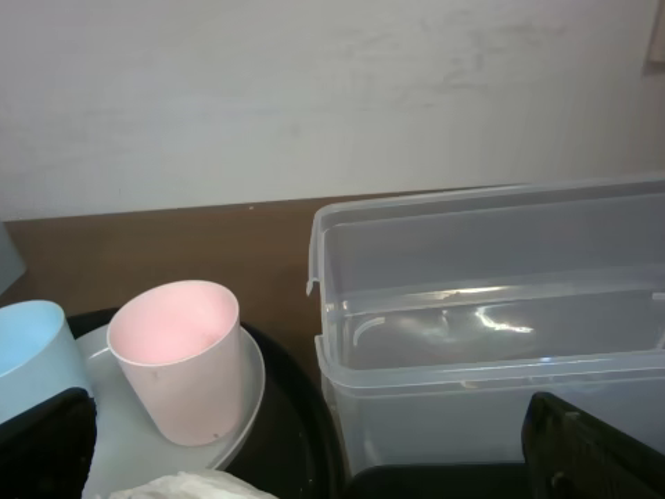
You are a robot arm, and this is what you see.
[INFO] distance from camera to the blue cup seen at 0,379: 23.6 cm
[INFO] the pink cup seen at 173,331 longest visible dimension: 10.2 cm
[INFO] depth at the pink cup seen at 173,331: 29.6 cm
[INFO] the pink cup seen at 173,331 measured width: 7.0 cm
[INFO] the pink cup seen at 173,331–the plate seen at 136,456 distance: 8.2 cm
